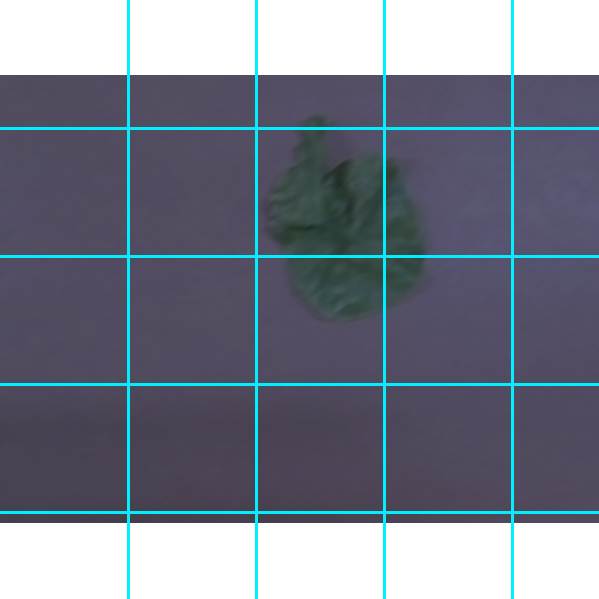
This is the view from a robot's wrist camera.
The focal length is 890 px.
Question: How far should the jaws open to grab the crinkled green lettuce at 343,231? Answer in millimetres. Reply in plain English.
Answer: I'd estimate 98 millimeters.

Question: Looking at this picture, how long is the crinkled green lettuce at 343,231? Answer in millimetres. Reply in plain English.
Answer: My estimate is 139 millimeters.

